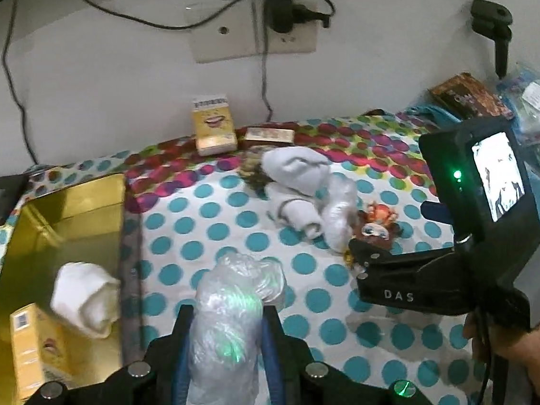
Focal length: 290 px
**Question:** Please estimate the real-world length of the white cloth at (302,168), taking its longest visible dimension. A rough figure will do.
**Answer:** I'd guess 6 centimeters.

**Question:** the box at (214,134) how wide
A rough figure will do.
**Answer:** Close to 5 centimeters.

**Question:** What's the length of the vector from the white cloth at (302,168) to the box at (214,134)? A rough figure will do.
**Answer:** That's roughly 16 centimeters.

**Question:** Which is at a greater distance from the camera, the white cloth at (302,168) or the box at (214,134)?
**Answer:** The box is farther.

